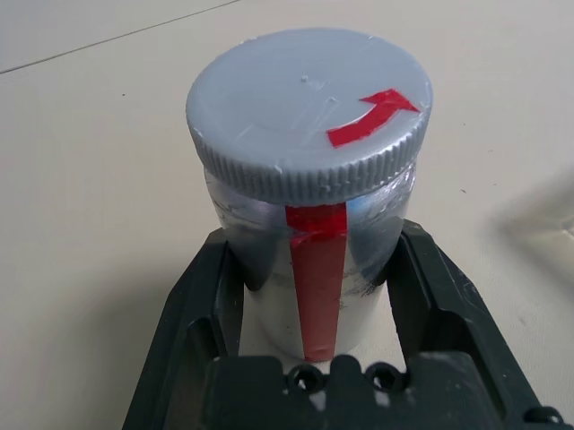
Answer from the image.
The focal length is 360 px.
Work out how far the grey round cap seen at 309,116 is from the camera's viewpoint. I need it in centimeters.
It's roughly 6.0 centimeters from the lens.
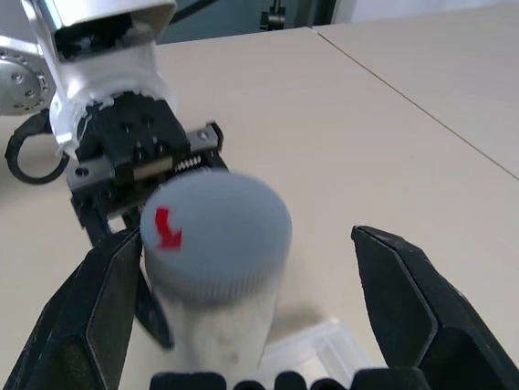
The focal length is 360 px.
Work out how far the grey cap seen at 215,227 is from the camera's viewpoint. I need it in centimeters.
It's roughly 12.2 centimeters from the lens.
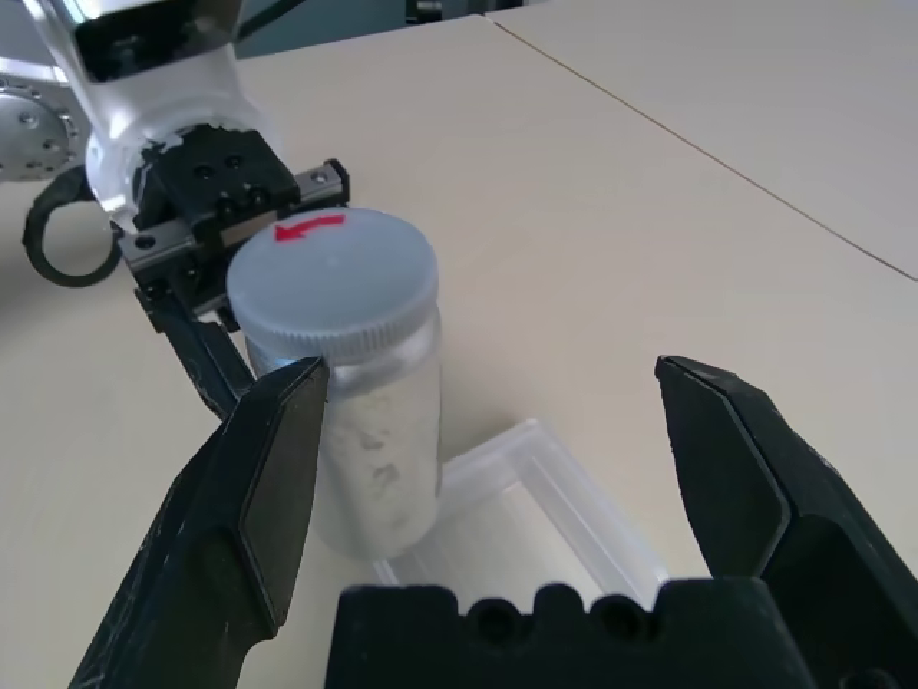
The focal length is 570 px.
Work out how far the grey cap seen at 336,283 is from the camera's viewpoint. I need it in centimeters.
It's roughly 14.6 centimeters from the lens.
